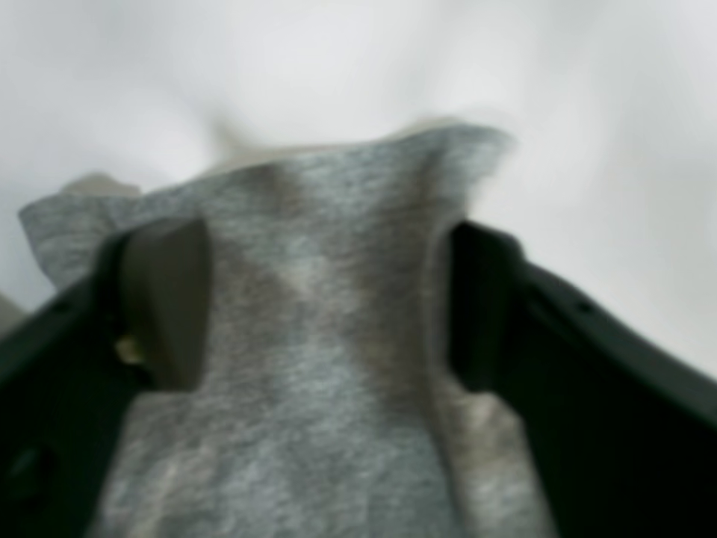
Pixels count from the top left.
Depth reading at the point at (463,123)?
11.1 centimeters
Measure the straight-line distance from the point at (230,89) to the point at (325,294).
6.6 centimeters
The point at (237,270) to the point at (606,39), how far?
10.9 centimeters
